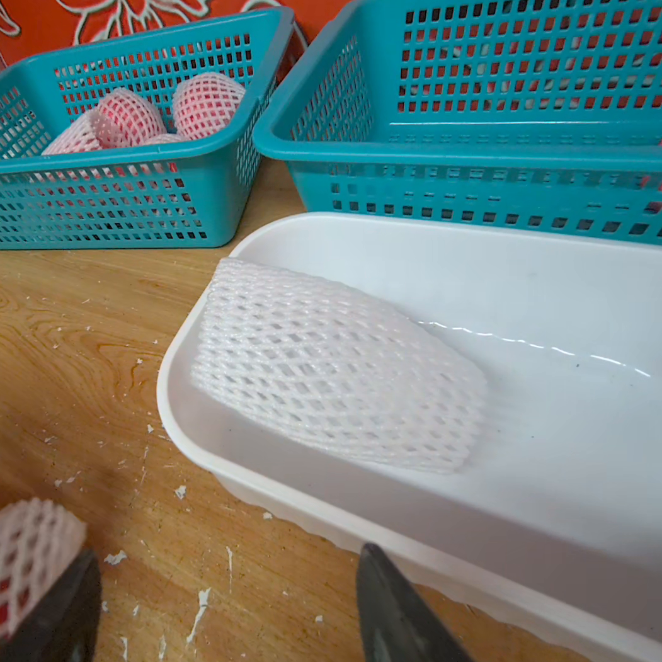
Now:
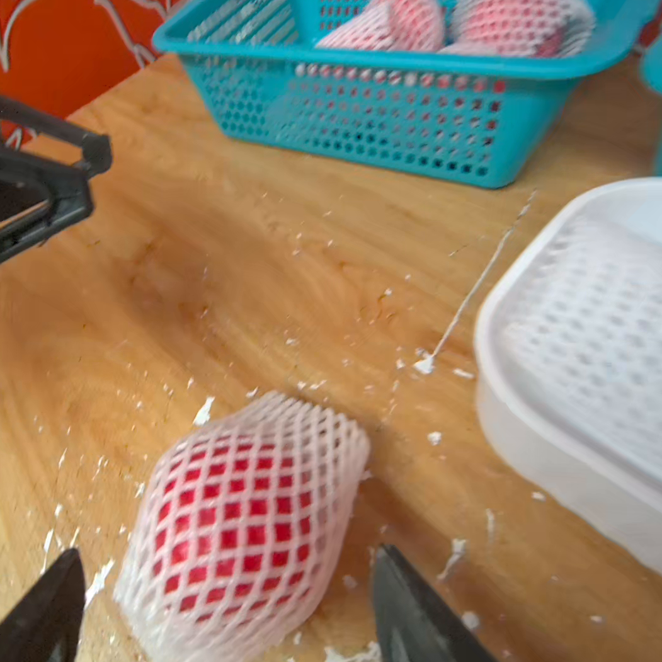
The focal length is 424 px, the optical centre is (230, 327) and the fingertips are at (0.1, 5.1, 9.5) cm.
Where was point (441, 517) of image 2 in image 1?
[188, 573]
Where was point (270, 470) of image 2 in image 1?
out of view
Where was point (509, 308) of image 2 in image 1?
[190, 354]
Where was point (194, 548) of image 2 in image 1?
out of view
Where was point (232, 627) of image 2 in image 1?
out of view
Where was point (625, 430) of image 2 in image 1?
[297, 431]
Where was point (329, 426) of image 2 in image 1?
[27, 527]
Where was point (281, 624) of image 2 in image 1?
out of view
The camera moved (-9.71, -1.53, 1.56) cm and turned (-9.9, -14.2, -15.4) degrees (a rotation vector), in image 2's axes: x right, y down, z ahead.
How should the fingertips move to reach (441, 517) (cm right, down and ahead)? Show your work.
Same point in image 1: (188, 573)
Lens distortion: small
With the camera's turn undone = (188, 573) rotated by (9.9, 14.2, 15.4) degrees = (242, 477)
Parallax in x = 242 − 441 = -199 px
Pixels from centre = 242 − 230 = 12 px
Depth = (focal length × move right − pixels from centre × move ahead) ÷ parallax = (424 × (-9.71) − 12 × 1.56) ÷ (-199) = (-4117.04 − 18.72) ÷ (-199) = -4135.76 ÷ (-199) = 20.8 cm
Right of the camera ≈ 10.4 cm
Down from the camera ≈ 8.7 cm
Offset = (right, down, depth) − fingertips = (10.4, 8.7, 20.8) − (0.1, 5.1, 9.5) = (10.3, 3.6, 11.3) cm
Would closing now pinch that exact spot? no
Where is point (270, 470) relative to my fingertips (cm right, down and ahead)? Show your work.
Same point in image 1: out of view, so can't triangulate
Depth ≈ 17.2 cm
Right of the camera ≈ 1.6 cm
Down from the camera ≈ 5.4 cm
Offset = (right, down, depth) − fingertips = (1.6, 5.4, 17.2) − (0.1, 5.1, 9.5) = (1.5, 0.3, 7.7) cm
Would closing now pinch that exact spot? no
